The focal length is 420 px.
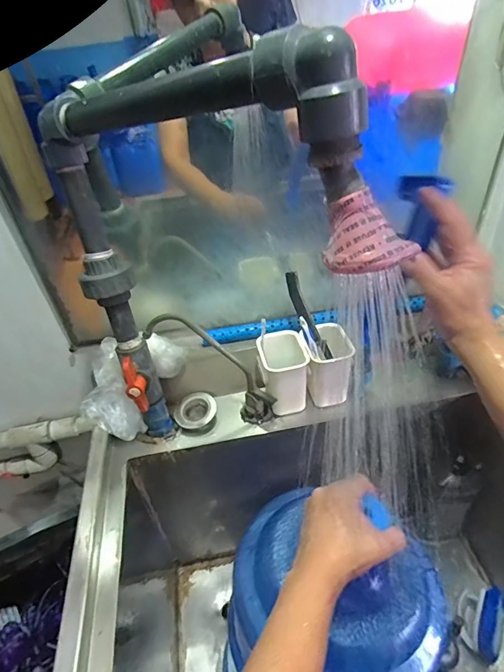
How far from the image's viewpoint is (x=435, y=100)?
54.21 inches

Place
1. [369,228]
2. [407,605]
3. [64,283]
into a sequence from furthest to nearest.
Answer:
[64,283] → [407,605] → [369,228]

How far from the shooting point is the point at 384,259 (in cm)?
28.9

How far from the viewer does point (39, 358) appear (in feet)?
2.476

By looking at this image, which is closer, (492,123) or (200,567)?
(492,123)

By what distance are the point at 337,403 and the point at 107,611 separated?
0.444 meters

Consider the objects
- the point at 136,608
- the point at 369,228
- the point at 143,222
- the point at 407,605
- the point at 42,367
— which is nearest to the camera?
the point at 369,228

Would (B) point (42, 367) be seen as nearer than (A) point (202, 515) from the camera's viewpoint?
Yes

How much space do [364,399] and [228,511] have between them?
0.426 meters

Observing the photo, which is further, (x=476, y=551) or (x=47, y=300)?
(x=476, y=551)

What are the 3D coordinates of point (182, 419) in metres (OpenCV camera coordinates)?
(-0.116, 0.141, 0.700)

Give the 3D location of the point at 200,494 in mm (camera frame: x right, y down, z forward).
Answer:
(-122, 381, 1003)

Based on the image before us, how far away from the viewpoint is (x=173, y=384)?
0.728 m

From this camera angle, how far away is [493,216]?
27.71 inches

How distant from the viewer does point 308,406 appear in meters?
0.710

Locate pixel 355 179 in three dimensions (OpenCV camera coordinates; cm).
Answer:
(7.3, -10.9, 29.2)

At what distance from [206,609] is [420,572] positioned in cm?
51.1

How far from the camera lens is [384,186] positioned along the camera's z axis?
1.738 m

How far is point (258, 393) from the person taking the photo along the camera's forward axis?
0.673 metres

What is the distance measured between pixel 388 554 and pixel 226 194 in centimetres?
92.7

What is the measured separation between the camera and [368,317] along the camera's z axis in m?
0.714

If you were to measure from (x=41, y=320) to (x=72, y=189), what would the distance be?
0.952 ft

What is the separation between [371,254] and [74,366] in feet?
2.154
